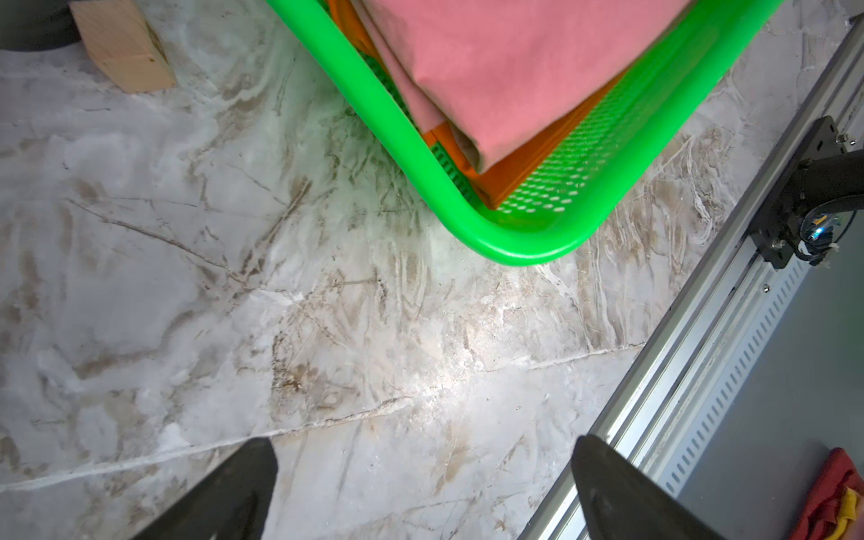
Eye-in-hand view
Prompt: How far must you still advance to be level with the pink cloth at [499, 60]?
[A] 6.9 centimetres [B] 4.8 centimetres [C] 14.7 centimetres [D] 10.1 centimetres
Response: C

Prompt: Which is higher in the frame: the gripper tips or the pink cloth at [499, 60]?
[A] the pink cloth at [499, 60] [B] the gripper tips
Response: A

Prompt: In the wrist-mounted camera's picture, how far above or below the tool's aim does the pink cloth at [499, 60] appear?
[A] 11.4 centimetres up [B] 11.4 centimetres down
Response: A

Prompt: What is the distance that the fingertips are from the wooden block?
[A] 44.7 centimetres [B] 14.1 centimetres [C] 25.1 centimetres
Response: C

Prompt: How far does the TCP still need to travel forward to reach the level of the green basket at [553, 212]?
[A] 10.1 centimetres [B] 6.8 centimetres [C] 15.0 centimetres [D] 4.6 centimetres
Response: A

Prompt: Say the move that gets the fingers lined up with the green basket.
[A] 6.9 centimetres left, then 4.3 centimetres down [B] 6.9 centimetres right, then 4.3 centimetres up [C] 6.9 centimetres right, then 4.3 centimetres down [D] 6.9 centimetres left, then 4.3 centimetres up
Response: B

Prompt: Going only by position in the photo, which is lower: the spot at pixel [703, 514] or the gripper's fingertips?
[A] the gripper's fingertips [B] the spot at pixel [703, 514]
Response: B

